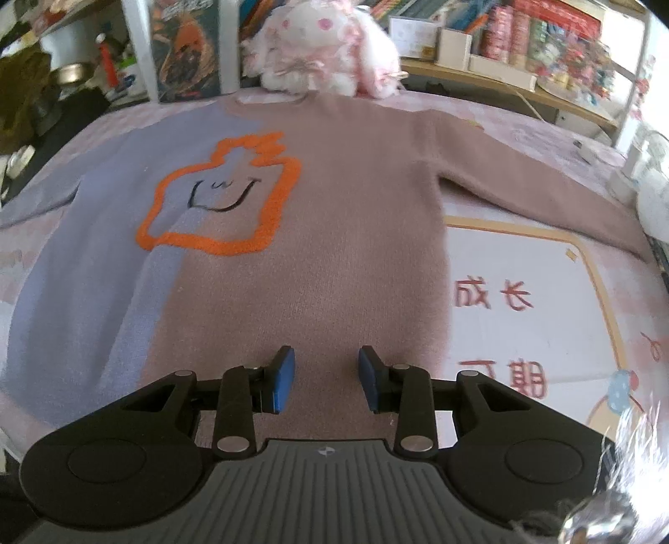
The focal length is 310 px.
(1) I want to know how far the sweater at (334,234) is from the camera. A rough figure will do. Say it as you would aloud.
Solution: twenty-two centimetres
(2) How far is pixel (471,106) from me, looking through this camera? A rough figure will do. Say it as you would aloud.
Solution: thirty-nine centimetres
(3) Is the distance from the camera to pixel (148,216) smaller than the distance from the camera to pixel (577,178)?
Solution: yes
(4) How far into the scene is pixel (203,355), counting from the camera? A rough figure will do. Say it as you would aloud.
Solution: seventeen centimetres
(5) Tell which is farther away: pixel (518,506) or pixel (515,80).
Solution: pixel (515,80)
